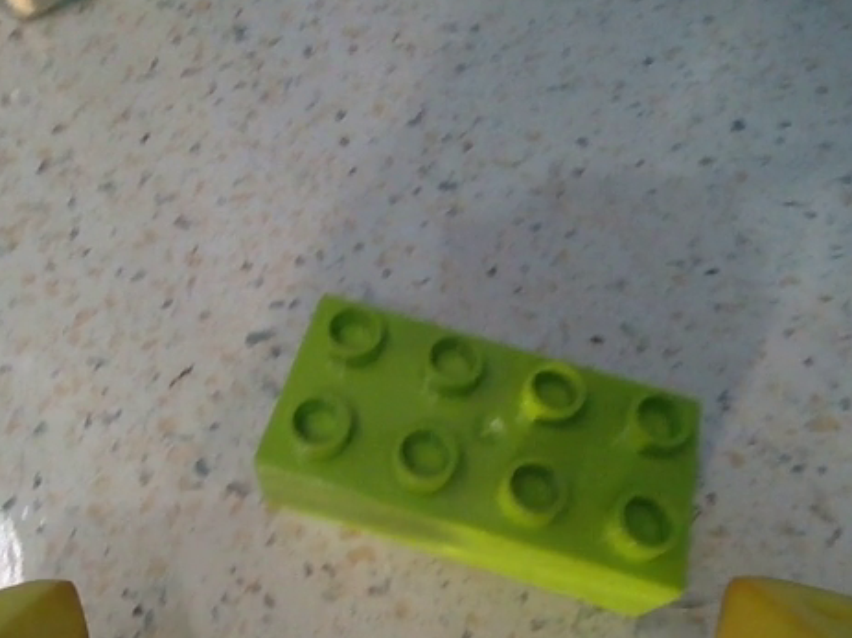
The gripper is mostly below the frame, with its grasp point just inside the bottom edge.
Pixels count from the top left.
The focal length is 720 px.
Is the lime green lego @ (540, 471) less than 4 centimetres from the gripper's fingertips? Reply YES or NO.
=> YES
